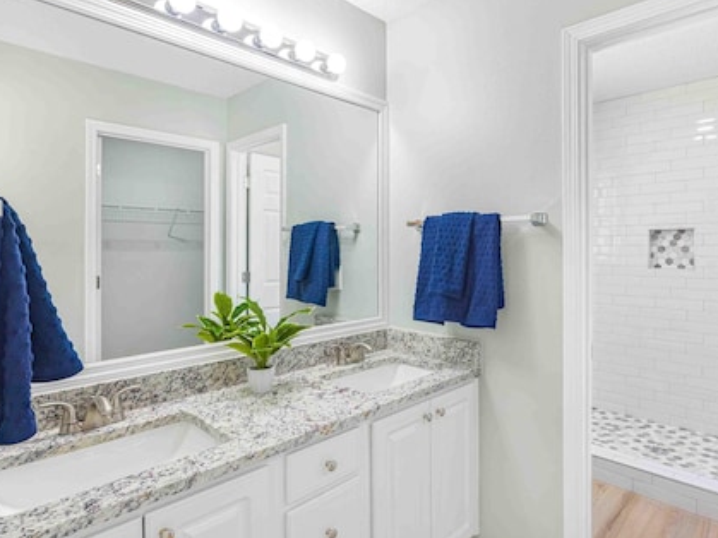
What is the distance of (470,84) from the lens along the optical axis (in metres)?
1.93

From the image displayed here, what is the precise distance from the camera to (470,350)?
6.35 ft

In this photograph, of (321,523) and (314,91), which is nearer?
(321,523)

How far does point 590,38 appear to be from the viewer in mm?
1524

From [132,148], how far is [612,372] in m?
3.29

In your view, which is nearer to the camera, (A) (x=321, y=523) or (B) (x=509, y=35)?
(A) (x=321, y=523)

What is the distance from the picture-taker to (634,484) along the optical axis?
2.29 meters

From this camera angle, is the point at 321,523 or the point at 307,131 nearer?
the point at 321,523

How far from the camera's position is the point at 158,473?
1163 millimetres

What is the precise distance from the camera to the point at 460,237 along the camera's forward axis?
1.85m

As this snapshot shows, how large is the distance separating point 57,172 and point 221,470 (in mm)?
964

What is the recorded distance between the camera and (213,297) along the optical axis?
1789 mm

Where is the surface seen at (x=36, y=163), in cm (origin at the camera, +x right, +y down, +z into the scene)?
(-87, -29, 144)

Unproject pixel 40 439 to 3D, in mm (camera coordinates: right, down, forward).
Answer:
(-811, 443, 1368)

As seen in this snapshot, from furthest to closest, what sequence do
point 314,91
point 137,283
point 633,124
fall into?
1. point 633,124
2. point 314,91
3. point 137,283

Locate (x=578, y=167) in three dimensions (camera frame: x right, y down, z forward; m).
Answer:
(0.80, -0.37, 1.59)

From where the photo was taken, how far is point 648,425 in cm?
299

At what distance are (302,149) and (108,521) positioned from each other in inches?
56.7

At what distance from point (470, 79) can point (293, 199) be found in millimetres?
907

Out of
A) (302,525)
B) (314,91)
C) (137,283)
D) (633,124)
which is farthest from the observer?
(633,124)

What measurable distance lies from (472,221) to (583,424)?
86 centimetres

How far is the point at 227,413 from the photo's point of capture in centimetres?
151

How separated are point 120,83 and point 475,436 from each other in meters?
1.82
